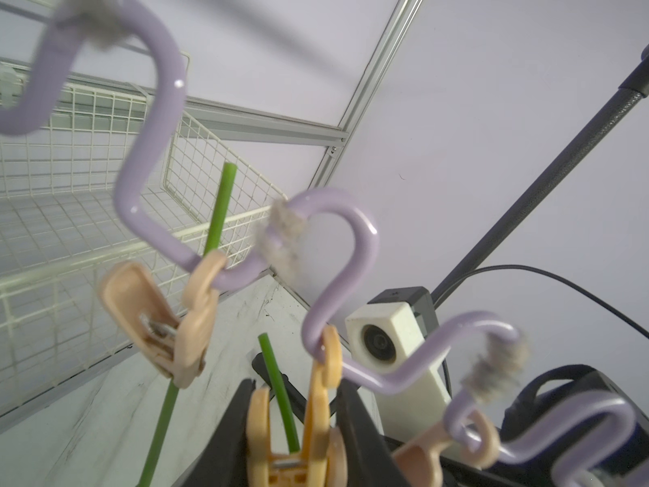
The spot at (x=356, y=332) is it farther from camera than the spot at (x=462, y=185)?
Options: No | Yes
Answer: No
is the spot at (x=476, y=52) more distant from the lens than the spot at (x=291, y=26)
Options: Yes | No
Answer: Yes
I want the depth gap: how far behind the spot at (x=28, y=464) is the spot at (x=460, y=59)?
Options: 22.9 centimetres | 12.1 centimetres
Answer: 22.9 centimetres
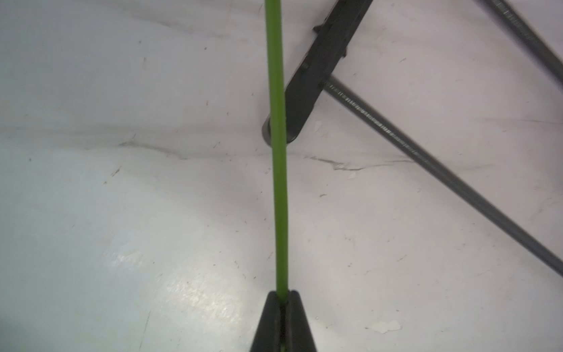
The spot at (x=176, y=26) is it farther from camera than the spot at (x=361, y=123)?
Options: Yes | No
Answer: No
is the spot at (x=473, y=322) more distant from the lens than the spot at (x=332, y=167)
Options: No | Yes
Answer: Yes
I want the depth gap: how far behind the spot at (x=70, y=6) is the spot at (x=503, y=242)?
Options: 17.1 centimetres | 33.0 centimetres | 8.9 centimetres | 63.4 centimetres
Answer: 8.9 centimetres
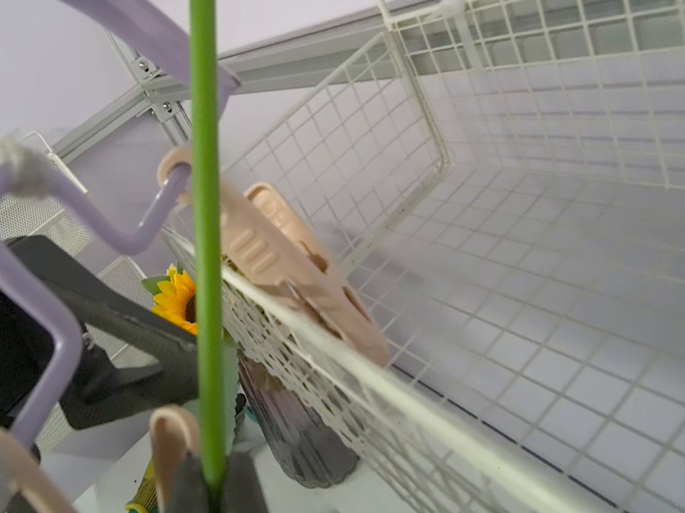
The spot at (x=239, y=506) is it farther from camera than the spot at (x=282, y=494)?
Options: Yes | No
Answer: No
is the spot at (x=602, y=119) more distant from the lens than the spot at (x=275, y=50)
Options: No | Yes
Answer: No
